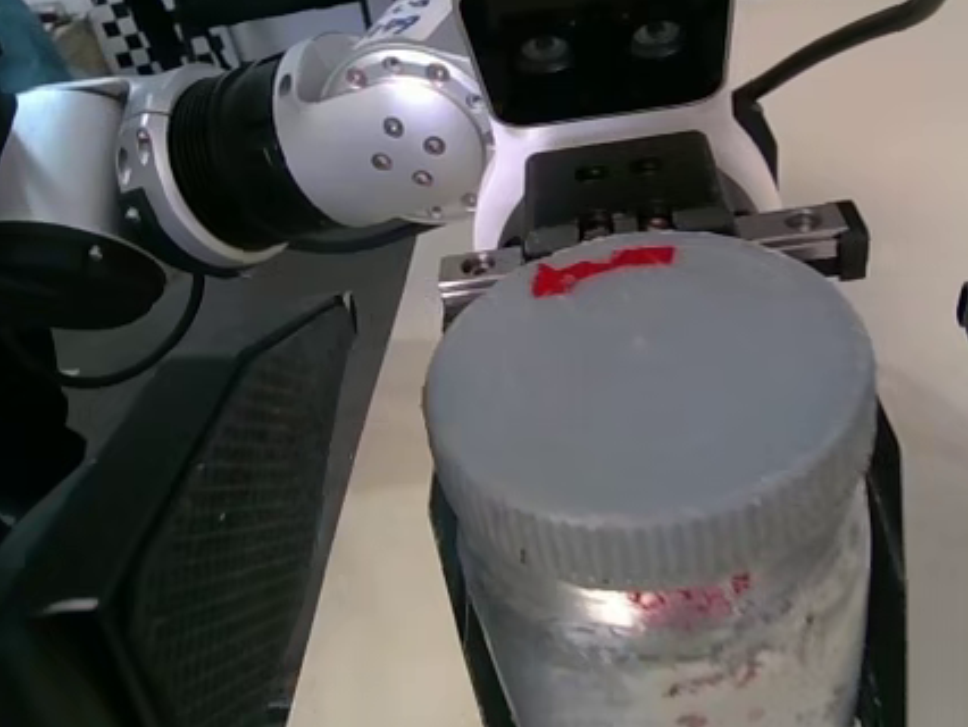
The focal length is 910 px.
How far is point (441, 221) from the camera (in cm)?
27.5
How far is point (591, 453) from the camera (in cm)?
7.9
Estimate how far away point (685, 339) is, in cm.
9.0
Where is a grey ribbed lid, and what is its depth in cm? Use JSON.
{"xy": [644, 423], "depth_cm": 8.1}
